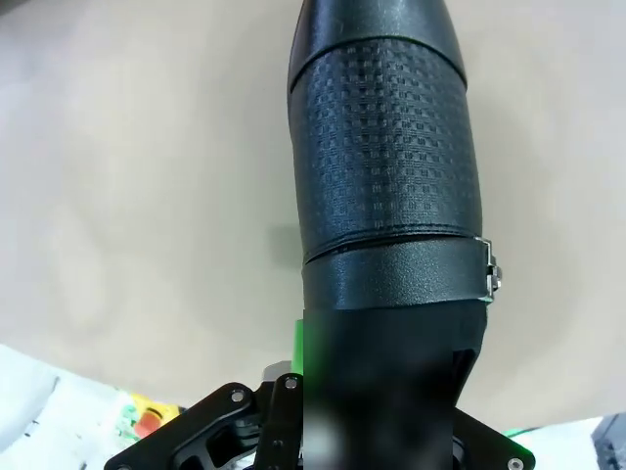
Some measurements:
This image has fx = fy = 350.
<question>Estimate the distance from the camera to pixel column 405, row 370. Report lengths in cm.</question>
<answer>9.9 cm</answer>
<question>please estimate depth for the hanging shoe at column 381, row 147
Report lengths in cm.</question>
<answer>10.7 cm</answer>
<question>Which is farther from the spot the photo was taken from, pixel column 51, row 44 or pixel column 405, row 69?</question>
<answer>pixel column 51, row 44</answer>
<question>Quick one: depth of pixel column 607, row 238, in cm?</question>
<answer>20.0 cm</answer>
<question>The hanging shoe at column 381, row 147 from pixel column 405, row 69, distance, in cm?</question>
<answer>2.9 cm</answer>
<question>Which is the closer of the two, pixel column 219, row 172 or pixel column 368, row 406?</question>
<answer>pixel column 368, row 406</answer>
